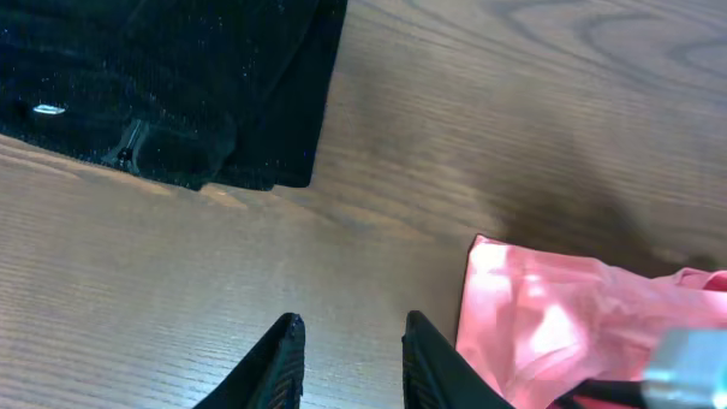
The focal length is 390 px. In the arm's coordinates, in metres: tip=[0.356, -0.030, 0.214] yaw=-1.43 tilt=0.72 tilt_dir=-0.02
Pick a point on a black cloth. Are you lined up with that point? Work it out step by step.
Black cloth: at (154, 73)
Spot straight below the gripper: (305, 306)
Gap right in the image ≈ -0.119 m
Gap up in the image ≈ 0.166 m
Image right, in the arm's axes = (cos(yaw), sin(yaw)) = (cos(-1.43), sin(-1.43)) = (0.140, -0.990)
Image up, in the arm's axes = (-sin(yaw), cos(yaw)) = (0.990, 0.140)
Move = gap right · image right + gap up · image up = -0.119 · (0.140, -0.990) + 0.166 · (0.990, 0.140) = (0.148, 0.141) m
New position = tip + move = (0.356, -0.030) + (0.148, 0.141) = (0.504, 0.111) m
Distance to move = √(0.148² + 0.141²) = 0.204 m
Lined up (within 0.02 m)? 0.204 ≥ 0.02, so no
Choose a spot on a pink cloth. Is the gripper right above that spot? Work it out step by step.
Pink cloth: at (560, 324)
Spot straight below the gripper: (305, 306)
Gap right in the image ≈ 0.172 m
Gap up in the image ≈ -0.010 m
Image right, in the arm's axes = (cos(yaw), sin(yaw)) = (cos(-1.43), sin(-1.43)) = (0.140, -0.990)
Image up, in the arm's axes = (-sin(yaw), cos(yaw)) = (0.990, 0.140)
Move = gap right · image right + gap up · image up = 0.172 · (0.140, -0.990) + (-0.010) · (0.990, 0.140) = (0.014, -0.172) m
New position = tip + move = (0.356, -0.030) + (0.014, -0.172) = (0.370, -0.202) m
Distance to move = √(0.014² + (-0.172)²) = 0.173 m
Lined up (within 0.02 m)? 0.173 ≥ 0.02, so no
